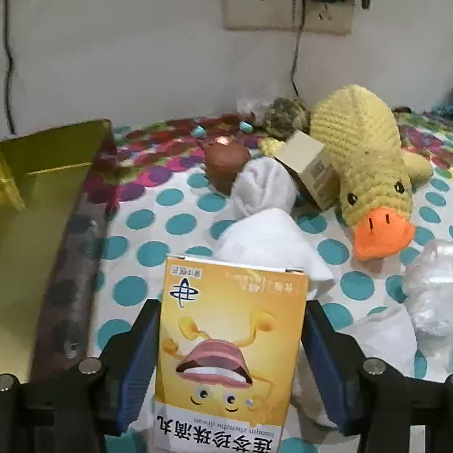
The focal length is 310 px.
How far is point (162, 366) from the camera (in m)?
0.10
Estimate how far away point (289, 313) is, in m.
0.10
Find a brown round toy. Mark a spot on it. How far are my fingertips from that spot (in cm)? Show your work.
Where the fingertips would meet: at (231, 303), depth ~ 13.1 cm
Brown round toy: at (227, 156), depth ~ 24.9 cm
Ahead = object depth - fingertip depth = 24.9 - 13.1 = 11.8 cm
Right of the fingertips ~ -0.4 cm
Down from the fingertips ~ -8.9 cm
Distance = sqrt(ahead**2 + right**2 + down**2) = sqrt(11.8**2 + (-0.4)**2 + (-8.9)**2) = 14.8 cm
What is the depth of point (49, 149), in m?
0.28
